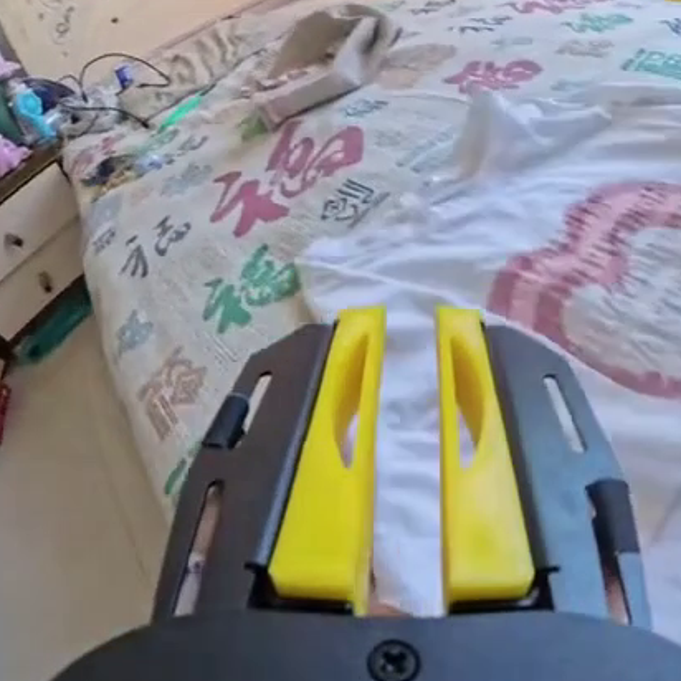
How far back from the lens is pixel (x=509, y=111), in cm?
51.5 cm

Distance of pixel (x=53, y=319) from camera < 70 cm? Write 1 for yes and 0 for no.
0

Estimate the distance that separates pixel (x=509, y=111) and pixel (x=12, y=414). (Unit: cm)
179.6 cm

